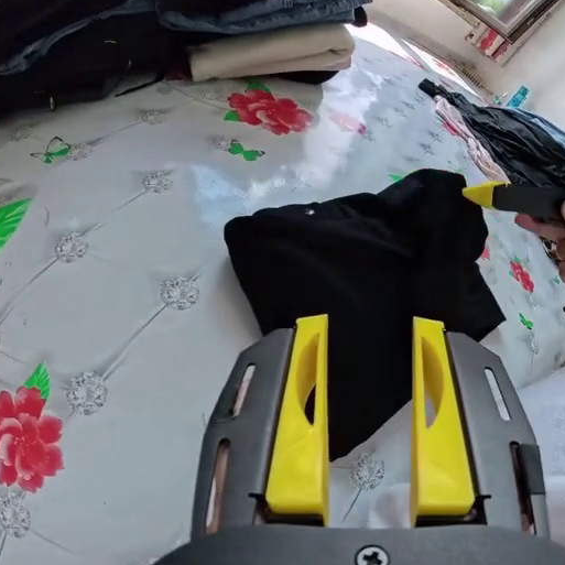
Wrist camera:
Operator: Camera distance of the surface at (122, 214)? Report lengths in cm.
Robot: It's roughly 37.4 cm from the lens.
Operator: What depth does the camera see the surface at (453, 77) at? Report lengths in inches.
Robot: Close to 70.5 in.
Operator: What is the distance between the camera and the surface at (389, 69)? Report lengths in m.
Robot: 1.143 m or so.
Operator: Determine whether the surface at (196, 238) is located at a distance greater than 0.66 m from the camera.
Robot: no
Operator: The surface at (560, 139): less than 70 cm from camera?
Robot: no
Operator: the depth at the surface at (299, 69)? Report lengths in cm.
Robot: It's about 63.1 cm away.
